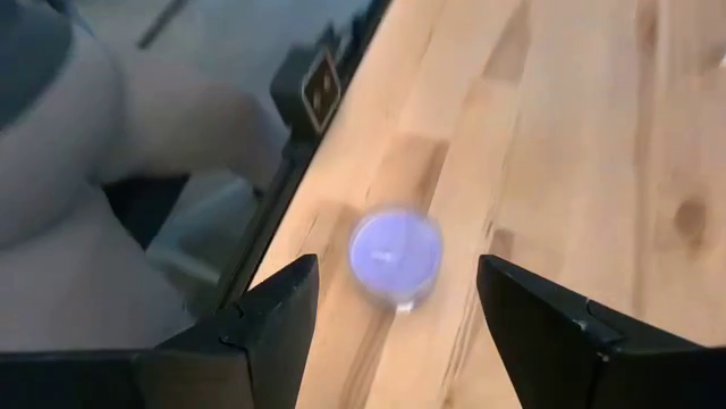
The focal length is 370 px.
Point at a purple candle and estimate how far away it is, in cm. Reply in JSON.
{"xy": [394, 252], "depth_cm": 20.2}
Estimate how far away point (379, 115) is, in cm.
29.3
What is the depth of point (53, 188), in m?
0.490
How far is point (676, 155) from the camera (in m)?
0.245
